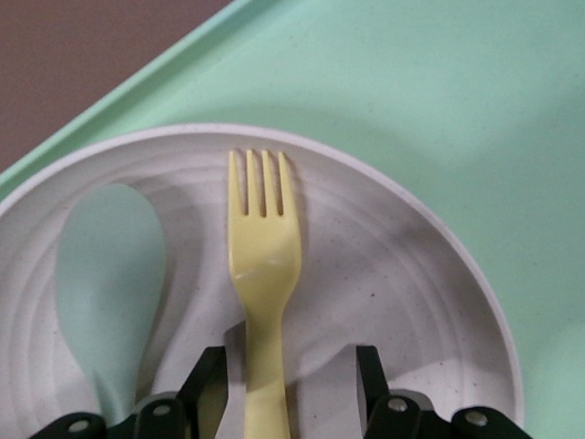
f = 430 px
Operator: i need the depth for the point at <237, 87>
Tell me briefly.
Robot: Close to 0.151 metres.
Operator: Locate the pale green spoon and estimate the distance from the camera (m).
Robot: <111, 275>, 0.145 metres
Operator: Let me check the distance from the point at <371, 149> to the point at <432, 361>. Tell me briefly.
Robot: approx 0.082 metres
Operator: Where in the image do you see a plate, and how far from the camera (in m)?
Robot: <406, 275>, 0.153 metres
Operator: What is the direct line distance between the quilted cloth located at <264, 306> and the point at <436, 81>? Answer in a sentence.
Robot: The camera can't see the quilted cloth from here.
